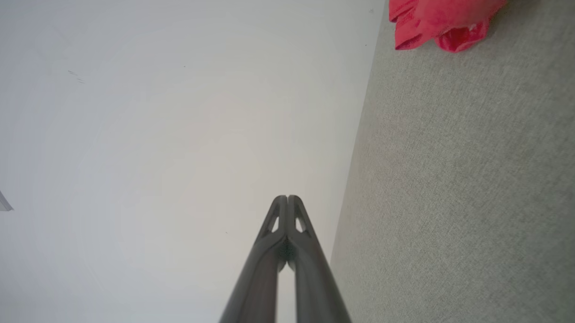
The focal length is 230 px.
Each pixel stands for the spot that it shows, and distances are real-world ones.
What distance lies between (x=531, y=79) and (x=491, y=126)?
0.032 meters

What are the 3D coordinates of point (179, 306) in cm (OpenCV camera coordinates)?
(-40.0, 53.8, 83.7)

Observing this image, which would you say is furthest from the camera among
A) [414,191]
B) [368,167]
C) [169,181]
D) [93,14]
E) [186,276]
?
[186,276]

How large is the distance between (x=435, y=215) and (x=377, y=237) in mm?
119

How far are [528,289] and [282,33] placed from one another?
0.529 m

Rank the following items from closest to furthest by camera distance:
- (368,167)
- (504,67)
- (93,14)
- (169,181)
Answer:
(504,67) → (368,167) → (93,14) → (169,181)

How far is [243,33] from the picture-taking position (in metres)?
0.489

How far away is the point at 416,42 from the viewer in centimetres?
17.9

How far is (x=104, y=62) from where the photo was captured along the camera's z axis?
47.8cm

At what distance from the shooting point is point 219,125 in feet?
1.875

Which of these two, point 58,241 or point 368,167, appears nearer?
point 368,167

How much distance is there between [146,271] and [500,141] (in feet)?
3.125

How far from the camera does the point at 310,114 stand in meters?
0.579

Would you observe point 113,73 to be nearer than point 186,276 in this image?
Yes

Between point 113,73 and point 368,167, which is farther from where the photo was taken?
point 113,73

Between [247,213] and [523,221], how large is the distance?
64.0 cm

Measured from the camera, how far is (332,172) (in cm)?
66.2

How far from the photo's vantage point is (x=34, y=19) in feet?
1.408

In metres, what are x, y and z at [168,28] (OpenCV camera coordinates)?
(-0.244, -0.274, 0.465)

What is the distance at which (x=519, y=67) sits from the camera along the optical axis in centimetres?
12.0

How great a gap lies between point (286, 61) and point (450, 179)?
0.443 meters

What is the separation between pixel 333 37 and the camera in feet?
1.644

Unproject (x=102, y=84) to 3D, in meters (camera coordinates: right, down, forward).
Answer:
(-0.411, -0.172, 0.497)
